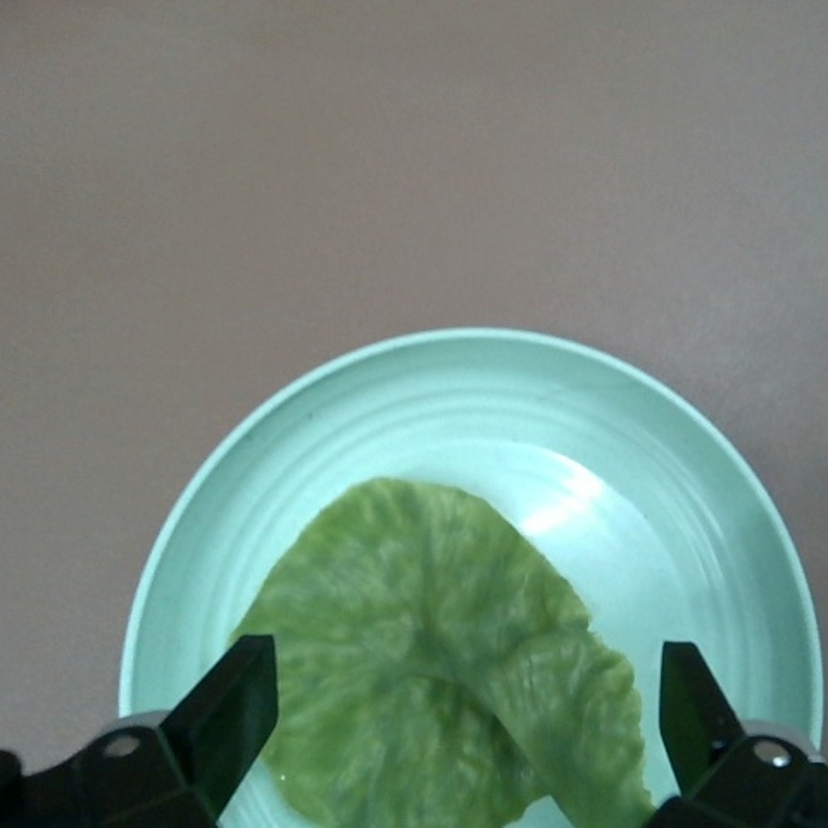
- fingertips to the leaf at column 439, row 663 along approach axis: 3.3 centimeters
